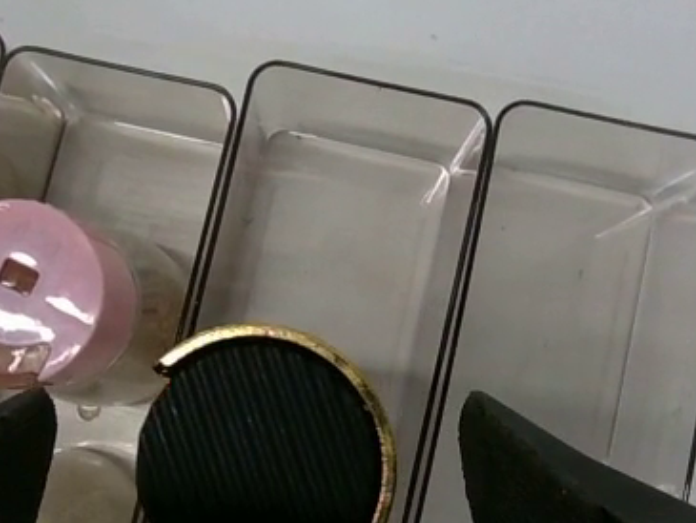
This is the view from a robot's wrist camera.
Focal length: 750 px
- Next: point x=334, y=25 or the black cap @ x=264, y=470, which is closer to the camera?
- the black cap @ x=264, y=470
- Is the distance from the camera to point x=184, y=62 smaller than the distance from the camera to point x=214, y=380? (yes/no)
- no
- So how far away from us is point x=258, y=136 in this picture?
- 29.6 centimeters
